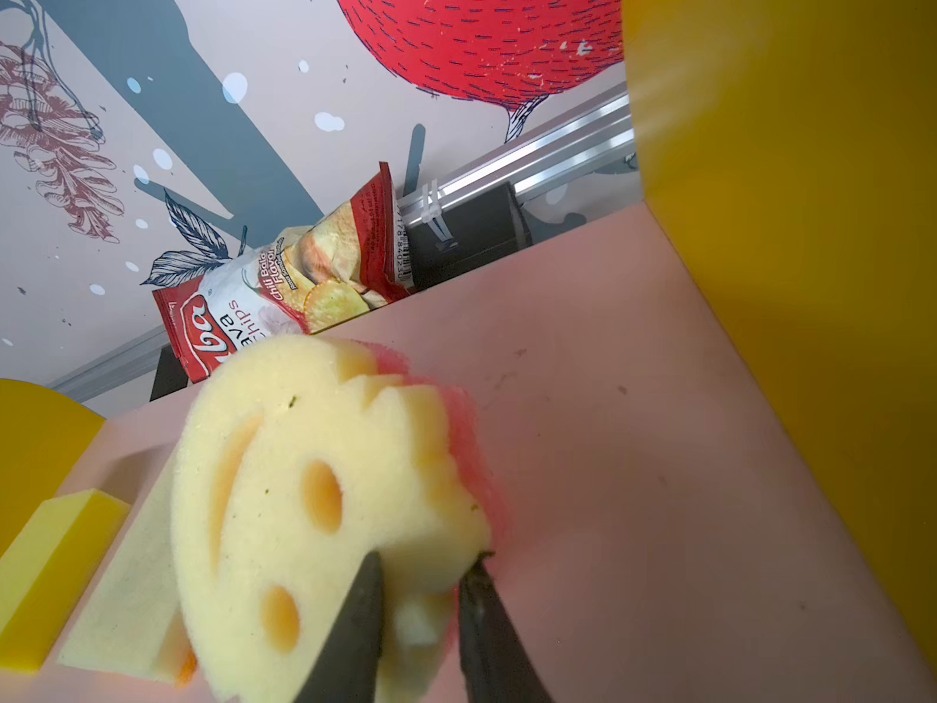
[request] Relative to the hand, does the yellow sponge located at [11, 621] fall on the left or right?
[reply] left
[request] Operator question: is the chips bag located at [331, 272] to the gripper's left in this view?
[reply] yes
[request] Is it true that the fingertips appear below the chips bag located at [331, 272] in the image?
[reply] yes
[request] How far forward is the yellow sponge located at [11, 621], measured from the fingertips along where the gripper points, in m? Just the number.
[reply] 0.064
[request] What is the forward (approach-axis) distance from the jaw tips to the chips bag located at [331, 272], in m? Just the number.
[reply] 0.207
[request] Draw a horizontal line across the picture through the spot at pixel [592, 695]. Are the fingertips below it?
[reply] no
